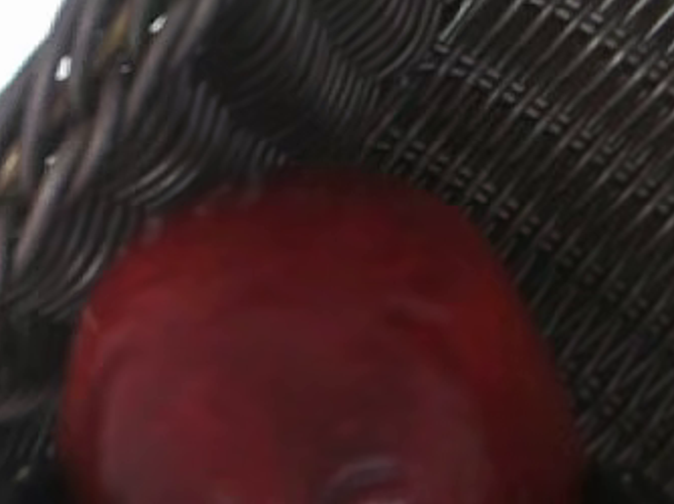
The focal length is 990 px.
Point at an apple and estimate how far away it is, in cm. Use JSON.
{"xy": [317, 444], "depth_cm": 9.5}
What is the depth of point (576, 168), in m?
0.21
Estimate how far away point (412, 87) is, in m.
0.21
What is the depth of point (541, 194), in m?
0.21
